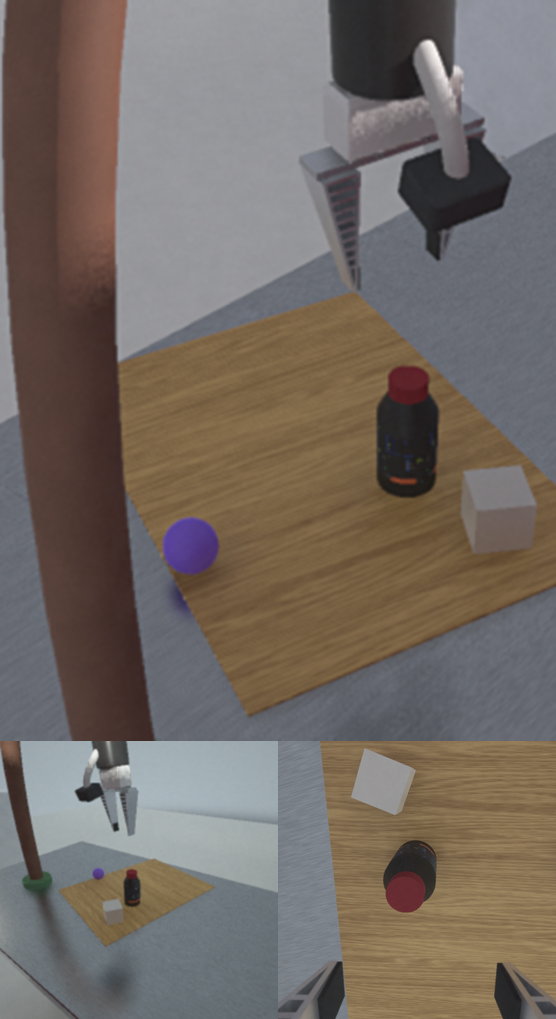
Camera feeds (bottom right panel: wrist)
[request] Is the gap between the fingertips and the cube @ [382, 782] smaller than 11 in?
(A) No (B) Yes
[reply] (B)
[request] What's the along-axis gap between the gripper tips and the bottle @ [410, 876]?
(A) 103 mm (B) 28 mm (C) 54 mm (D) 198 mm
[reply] (A)
